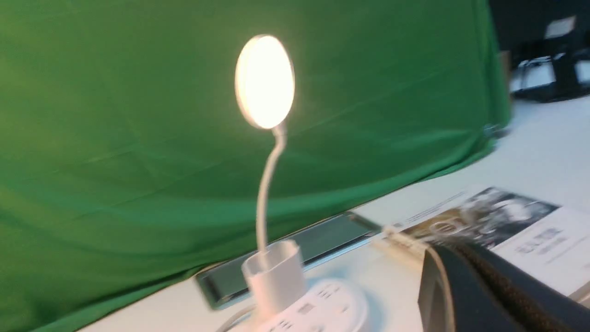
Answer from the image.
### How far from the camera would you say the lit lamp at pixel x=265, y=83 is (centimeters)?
40.6 centimeters

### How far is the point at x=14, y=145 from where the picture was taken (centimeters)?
52.7 centimeters

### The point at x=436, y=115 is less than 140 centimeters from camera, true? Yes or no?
yes

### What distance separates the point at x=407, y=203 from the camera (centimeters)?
72.1 centimeters

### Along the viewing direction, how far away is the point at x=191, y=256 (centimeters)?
64.3 centimeters

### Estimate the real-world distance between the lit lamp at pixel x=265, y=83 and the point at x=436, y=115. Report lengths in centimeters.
47.4 centimeters

